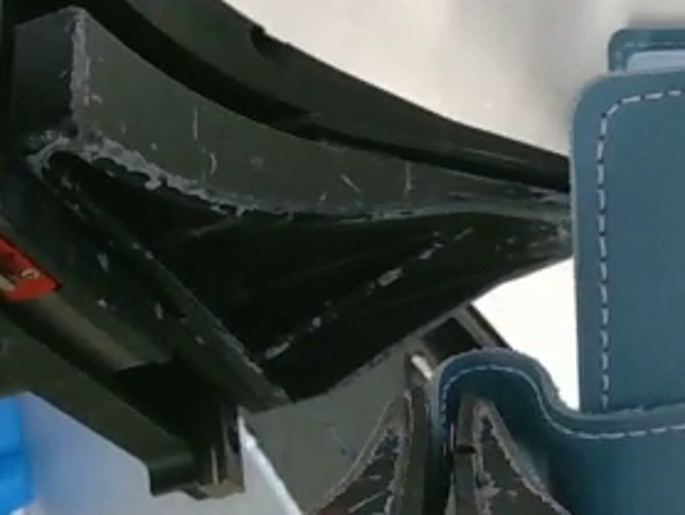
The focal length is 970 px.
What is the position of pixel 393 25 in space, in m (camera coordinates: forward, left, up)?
(0.263, -0.014, 0.062)

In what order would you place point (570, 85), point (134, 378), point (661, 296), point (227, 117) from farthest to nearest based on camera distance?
point (570, 85) → point (134, 378) → point (227, 117) → point (661, 296)

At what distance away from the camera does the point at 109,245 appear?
5.93 inches

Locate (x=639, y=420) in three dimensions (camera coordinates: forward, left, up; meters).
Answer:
(0.123, -0.039, -0.021)

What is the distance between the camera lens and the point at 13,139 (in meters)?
0.132

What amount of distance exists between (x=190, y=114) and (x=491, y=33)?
4.09 inches

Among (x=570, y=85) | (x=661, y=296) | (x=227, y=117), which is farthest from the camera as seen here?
(x=570, y=85)

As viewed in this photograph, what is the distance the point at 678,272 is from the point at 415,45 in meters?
0.149

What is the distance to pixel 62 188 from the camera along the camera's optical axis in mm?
139

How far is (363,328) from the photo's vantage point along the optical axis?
0.198 metres

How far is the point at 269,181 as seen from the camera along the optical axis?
0.157m

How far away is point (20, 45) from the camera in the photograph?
0.454ft

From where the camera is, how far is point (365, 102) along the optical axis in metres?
0.179

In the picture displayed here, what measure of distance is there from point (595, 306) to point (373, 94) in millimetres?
76

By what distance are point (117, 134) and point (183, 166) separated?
0.012 metres

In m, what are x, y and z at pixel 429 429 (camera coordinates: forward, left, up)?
(0.126, -0.012, -0.023)

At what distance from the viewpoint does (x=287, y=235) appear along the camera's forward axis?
0.567 feet

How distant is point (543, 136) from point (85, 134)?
0.122 meters

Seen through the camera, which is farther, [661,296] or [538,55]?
[538,55]

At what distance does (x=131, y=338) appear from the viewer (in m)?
0.156

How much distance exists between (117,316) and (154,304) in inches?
0.47

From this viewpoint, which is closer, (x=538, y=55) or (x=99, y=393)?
(x=99, y=393)
